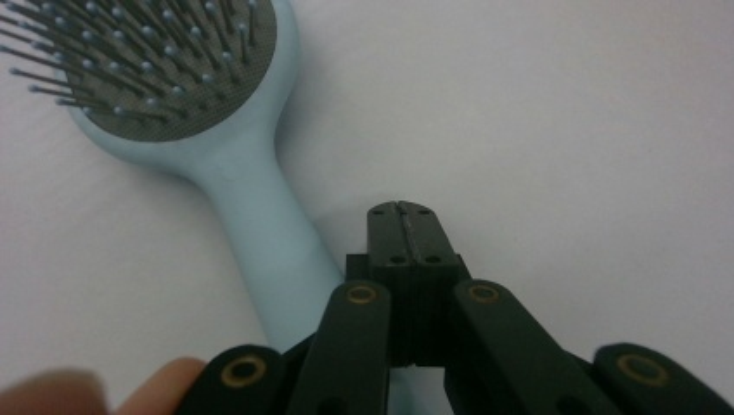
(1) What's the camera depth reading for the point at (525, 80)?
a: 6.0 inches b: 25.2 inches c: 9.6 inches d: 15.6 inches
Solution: a
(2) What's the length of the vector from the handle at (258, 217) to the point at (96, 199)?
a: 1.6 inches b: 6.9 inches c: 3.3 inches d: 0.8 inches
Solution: c
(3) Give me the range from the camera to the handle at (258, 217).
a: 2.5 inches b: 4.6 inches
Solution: b
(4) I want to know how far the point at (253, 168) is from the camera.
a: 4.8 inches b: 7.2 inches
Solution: a
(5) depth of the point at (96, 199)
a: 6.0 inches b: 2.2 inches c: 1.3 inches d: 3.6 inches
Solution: a
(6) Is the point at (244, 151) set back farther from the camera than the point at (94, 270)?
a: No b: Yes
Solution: a
